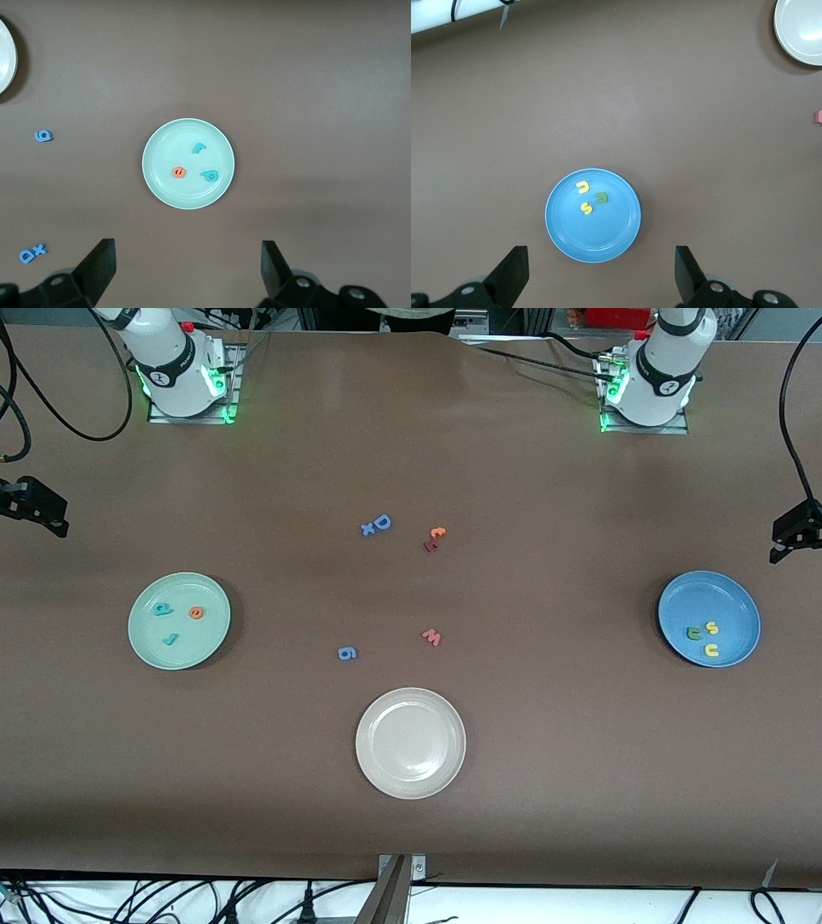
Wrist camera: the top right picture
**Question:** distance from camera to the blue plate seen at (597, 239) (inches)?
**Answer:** 20.8 inches

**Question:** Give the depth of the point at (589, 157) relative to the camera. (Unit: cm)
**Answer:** 53.2 centimeters

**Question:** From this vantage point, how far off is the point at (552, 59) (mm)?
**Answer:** 525 millimeters

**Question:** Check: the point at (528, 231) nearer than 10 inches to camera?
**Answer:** nope

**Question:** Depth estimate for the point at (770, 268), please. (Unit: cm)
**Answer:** 54.4 centimeters

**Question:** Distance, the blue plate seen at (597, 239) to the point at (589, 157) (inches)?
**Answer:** 6.9 inches

